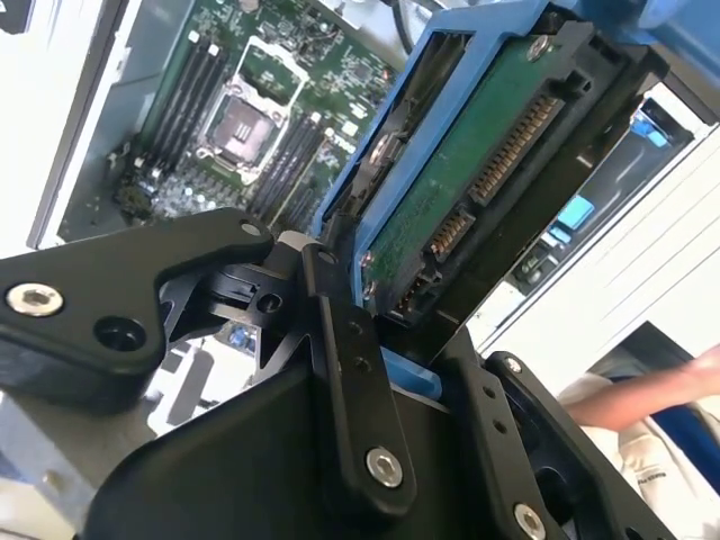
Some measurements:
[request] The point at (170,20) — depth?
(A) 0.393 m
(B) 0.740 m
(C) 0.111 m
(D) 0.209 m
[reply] A
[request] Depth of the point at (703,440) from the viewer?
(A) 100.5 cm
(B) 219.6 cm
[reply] A
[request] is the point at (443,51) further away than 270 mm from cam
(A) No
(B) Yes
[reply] A
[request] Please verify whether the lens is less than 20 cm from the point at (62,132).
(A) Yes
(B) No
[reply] B
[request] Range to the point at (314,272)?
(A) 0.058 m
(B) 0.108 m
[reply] B
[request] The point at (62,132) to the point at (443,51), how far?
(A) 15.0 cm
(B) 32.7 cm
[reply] B
